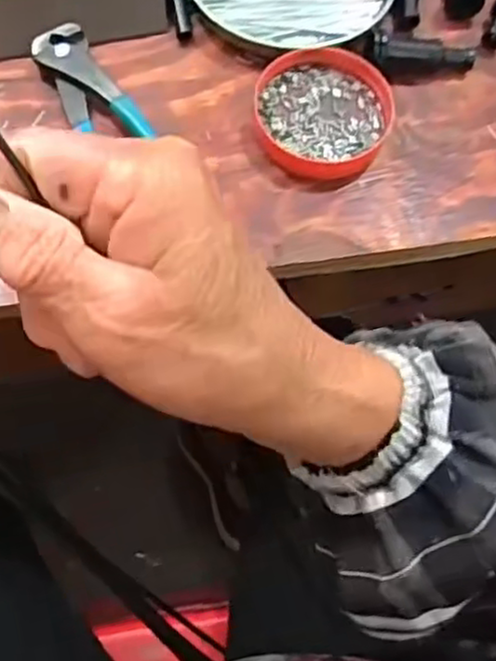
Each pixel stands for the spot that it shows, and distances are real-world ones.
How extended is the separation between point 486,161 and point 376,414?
28.0cm

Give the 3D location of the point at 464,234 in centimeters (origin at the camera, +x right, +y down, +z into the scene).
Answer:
(12.5, -5.5, 43.2)

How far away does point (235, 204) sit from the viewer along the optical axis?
0.425 metres

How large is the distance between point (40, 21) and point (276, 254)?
0.213 metres

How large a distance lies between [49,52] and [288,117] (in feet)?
0.485

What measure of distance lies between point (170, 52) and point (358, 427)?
326 millimetres

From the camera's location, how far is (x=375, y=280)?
1328 millimetres

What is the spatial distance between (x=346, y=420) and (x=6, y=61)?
1.158 ft

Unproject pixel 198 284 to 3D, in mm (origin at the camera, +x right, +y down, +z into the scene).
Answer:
(-13, -12, 195)

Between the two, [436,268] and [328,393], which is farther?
[436,268]

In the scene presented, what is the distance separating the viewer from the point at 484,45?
0.492 meters

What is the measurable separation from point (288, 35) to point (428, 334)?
0.949ft

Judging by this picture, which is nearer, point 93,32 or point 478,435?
point 478,435

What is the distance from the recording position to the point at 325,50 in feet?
1.516

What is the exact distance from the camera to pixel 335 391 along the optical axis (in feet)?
0.729

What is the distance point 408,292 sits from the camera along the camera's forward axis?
1.327 metres

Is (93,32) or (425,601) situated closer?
(425,601)

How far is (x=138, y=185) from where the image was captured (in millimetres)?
195

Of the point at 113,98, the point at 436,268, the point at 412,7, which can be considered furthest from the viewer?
the point at 436,268

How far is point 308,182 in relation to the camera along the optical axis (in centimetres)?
43.3

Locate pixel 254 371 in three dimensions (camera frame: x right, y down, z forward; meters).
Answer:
(0.002, 0.012, 0.203)

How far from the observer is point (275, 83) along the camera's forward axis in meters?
0.454

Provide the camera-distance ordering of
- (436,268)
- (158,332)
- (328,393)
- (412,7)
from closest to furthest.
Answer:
(158,332) → (328,393) → (412,7) → (436,268)
